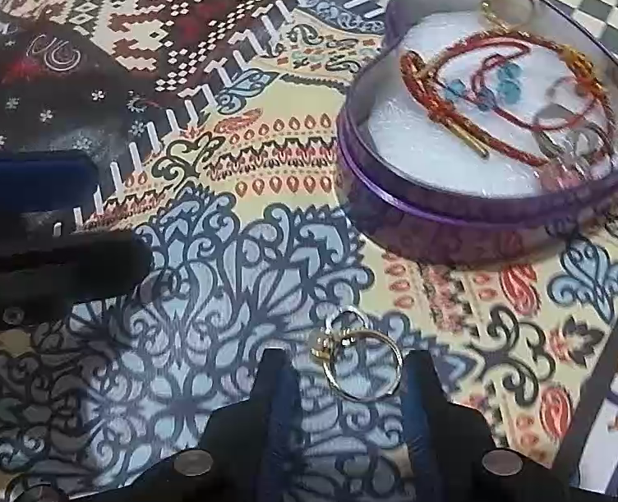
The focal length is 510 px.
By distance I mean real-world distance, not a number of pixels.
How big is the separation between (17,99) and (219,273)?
0.126 meters

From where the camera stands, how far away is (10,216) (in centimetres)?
12.4

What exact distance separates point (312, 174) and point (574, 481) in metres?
0.115

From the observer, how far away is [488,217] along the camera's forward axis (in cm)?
11.9

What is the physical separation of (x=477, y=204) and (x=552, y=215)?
24 mm

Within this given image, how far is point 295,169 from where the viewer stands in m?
0.153

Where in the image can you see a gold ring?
[360,366]

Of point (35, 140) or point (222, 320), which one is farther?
point (35, 140)

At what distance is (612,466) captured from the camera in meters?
0.108

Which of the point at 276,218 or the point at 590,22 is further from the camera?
the point at 590,22

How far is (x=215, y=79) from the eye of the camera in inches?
7.64

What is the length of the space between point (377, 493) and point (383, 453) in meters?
0.010

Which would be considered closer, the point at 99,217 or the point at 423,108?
the point at 423,108

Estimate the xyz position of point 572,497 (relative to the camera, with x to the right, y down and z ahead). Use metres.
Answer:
(0.042, 0.041, 0.068)

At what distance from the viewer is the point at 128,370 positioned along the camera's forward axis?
0.409 ft

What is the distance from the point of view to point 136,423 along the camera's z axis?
119 mm

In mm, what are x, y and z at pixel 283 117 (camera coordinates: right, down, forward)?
(-9, -44, 164)

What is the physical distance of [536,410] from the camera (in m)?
0.117
